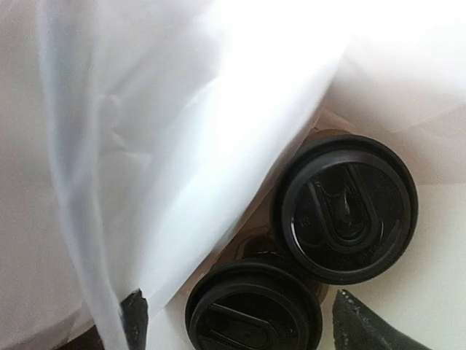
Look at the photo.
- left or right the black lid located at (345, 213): Right.
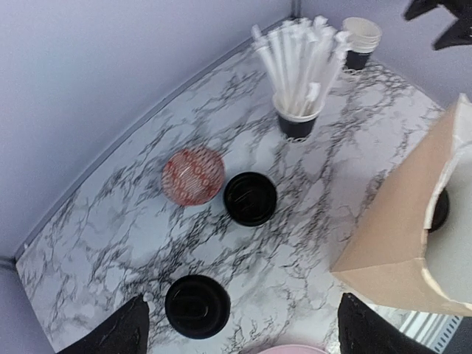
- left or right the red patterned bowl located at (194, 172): Left.
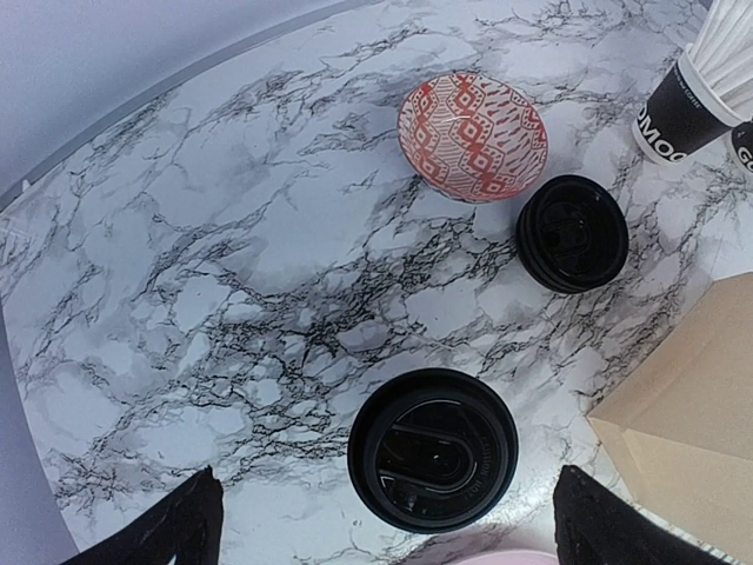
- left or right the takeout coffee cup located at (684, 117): Right.
